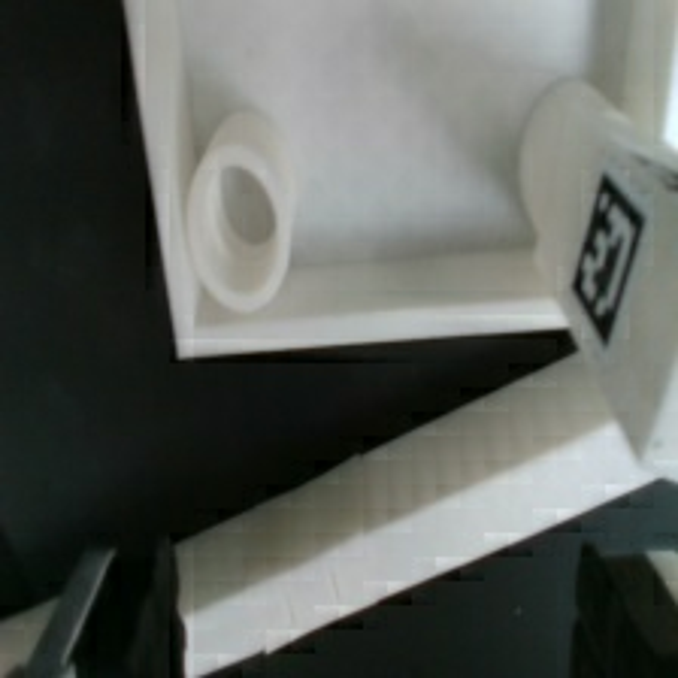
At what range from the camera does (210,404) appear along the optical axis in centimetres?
20.7

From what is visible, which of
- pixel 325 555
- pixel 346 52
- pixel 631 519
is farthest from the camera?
pixel 631 519

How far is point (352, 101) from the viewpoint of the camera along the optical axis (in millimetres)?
171

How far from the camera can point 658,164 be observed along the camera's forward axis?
12.1 centimetres

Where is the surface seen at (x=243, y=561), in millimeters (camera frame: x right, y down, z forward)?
(-44, 56, 209)

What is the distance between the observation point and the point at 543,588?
23.7 centimetres

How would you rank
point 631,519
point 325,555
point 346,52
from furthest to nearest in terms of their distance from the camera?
point 631,519
point 325,555
point 346,52

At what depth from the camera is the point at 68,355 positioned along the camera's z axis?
0.659 feet

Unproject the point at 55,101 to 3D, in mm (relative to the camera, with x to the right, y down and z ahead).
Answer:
(-104, -47, 173)

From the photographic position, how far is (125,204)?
0.183 m

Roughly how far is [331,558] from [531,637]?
0.386 feet

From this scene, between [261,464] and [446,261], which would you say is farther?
[261,464]

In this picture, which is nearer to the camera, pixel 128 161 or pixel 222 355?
pixel 128 161

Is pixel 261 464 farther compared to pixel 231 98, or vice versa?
pixel 261 464

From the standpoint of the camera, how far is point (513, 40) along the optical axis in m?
0.166

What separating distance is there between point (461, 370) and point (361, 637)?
9.8cm

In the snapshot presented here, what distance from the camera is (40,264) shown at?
19.0 cm

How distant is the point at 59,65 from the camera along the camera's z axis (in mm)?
169

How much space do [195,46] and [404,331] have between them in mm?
91

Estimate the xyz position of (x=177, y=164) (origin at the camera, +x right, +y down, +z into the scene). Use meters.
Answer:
(-0.053, -0.030, 0.153)

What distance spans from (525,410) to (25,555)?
0.762 ft

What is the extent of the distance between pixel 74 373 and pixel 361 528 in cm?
12.7

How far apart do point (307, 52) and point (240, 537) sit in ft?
0.402
